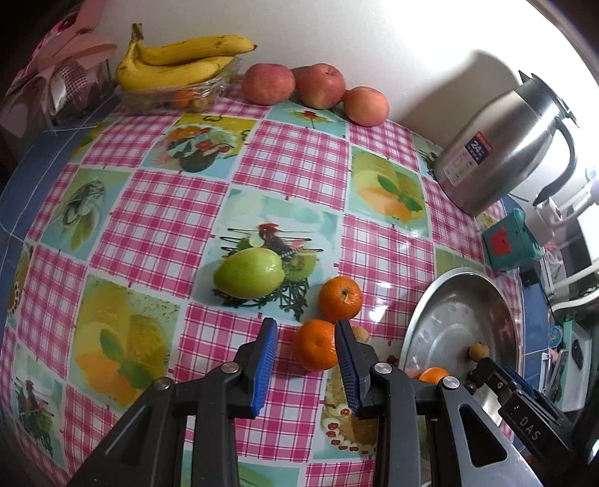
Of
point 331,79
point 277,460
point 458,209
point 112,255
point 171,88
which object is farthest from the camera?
point 458,209

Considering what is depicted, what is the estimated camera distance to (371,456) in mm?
156

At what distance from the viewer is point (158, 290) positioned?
6.73 inches

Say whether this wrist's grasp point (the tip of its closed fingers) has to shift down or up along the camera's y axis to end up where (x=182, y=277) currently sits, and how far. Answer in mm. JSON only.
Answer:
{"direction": "up", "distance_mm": 23}

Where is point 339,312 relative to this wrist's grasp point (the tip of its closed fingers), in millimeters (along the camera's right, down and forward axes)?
(28, 4, 46)

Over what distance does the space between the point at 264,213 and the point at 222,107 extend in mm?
206

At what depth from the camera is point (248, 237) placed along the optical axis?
0.682ft

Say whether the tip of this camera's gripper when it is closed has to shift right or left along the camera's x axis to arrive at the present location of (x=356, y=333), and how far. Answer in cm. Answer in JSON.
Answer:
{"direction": "right", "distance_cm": 4.3}

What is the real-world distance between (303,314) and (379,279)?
8.6cm

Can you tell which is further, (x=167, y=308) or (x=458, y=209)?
(x=458, y=209)

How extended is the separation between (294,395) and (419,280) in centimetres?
17.7

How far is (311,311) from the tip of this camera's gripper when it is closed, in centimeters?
6.7

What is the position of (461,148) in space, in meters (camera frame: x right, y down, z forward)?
(0.236, -0.172, 0.252)

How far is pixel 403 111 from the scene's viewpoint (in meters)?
0.329

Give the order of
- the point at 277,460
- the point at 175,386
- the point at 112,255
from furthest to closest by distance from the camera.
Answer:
the point at 112,255
the point at 277,460
the point at 175,386

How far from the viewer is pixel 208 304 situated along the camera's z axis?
179 mm

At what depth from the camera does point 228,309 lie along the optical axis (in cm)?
18.2

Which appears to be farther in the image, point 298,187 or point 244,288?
point 298,187

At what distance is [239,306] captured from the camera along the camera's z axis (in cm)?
18.5

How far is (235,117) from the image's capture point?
10.37 inches

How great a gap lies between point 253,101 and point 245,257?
0.264m

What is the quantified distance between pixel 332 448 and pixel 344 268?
173 mm

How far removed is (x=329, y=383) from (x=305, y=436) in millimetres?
55

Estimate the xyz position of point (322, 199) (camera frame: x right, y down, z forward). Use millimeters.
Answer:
(20, -69, 240)

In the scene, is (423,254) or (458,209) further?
(458,209)

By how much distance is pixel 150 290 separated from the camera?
0.169 metres

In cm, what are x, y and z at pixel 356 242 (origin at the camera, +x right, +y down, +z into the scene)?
(5.5, -2.2, 23.1)
